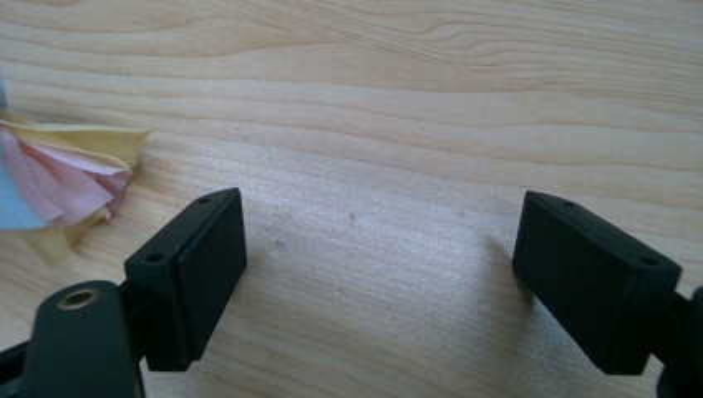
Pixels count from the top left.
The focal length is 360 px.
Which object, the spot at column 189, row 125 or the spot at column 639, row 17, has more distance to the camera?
The spot at column 639, row 17.

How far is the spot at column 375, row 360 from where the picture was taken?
9.0 cm.

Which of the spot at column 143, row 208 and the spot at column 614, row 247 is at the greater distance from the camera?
The spot at column 143, row 208.

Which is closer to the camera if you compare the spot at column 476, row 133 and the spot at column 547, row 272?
The spot at column 547, row 272.

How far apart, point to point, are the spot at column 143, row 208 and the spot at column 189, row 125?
3.3 cm.

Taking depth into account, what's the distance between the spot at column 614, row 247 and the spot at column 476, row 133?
6.6 cm.

